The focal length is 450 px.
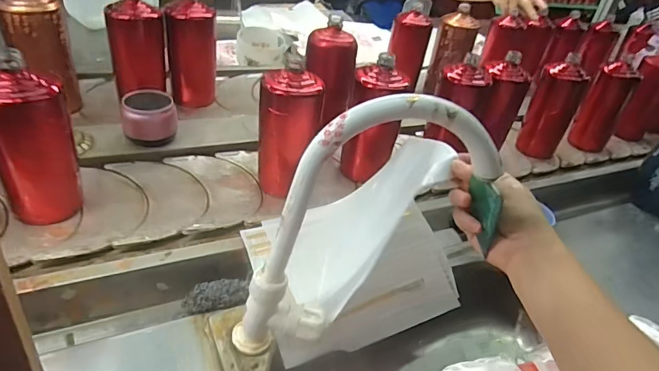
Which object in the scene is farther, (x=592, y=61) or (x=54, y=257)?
(x=592, y=61)

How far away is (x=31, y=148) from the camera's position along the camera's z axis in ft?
1.57

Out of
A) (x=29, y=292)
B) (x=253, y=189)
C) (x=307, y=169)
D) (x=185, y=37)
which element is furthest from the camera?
(x=185, y=37)

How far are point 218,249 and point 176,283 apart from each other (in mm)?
63

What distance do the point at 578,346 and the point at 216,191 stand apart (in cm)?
47.3

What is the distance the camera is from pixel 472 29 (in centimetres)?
88.6

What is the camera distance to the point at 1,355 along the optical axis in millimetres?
209

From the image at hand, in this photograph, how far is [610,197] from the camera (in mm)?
823

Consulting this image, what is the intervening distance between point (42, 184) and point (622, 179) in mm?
935

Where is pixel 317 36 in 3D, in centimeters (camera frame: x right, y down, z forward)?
(-1.8, -23.0, 68.9)

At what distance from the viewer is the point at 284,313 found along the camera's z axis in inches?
17.49

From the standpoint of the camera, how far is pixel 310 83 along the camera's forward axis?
1.845 feet

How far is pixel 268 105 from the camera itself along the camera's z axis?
569 millimetres

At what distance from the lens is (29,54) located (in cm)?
63.4

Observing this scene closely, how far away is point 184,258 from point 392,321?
0.848 feet

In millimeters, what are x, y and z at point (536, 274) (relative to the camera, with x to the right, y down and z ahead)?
(181, 78, 386)

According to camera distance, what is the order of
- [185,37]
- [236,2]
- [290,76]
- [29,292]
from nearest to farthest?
[29,292] → [290,76] → [185,37] → [236,2]

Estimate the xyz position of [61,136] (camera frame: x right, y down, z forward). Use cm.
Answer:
(-29.2, -5.4, 50.0)

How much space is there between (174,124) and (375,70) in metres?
0.30

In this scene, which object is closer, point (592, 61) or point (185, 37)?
point (185, 37)

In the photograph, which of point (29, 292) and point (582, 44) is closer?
point (29, 292)

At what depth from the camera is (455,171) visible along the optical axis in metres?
0.45

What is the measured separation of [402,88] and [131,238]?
39.4cm
